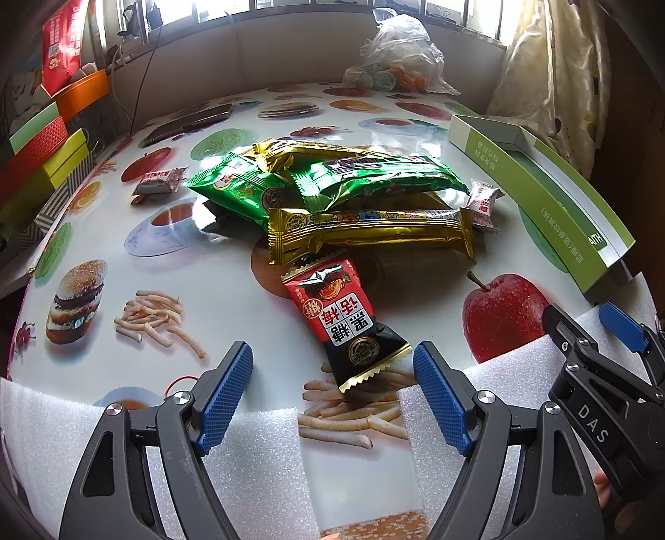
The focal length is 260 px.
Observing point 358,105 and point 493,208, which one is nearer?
point 493,208

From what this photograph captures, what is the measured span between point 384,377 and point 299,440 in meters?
0.05

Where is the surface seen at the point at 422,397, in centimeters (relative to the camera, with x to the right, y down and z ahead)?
(4.2, 5.4, 10.3)

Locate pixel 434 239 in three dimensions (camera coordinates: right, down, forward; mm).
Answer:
(61, -23, 142)

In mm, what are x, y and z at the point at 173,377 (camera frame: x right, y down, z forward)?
(-84, 52, 110)

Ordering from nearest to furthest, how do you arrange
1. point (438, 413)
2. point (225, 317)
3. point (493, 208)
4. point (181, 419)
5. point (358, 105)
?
point (181, 419) → point (438, 413) → point (225, 317) → point (493, 208) → point (358, 105)

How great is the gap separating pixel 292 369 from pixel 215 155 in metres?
0.25

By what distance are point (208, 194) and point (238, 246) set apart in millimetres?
49

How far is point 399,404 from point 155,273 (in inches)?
6.77

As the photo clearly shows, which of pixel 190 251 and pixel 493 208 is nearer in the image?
pixel 190 251

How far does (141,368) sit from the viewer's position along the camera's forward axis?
0.364ft

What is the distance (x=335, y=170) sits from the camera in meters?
0.15

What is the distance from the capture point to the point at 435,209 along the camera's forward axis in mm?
161

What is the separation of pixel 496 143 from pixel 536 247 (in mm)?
209

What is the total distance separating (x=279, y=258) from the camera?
0.14 metres

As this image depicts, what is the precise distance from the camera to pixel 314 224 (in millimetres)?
136

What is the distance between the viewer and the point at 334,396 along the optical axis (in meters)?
0.11

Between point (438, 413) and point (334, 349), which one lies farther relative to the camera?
point (334, 349)

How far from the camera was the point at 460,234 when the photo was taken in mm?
143

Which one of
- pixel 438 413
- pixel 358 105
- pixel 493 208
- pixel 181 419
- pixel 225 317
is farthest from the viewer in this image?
pixel 358 105

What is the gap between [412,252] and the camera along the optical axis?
15.6 cm

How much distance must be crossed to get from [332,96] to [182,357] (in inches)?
17.92

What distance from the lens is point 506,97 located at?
1.534 ft
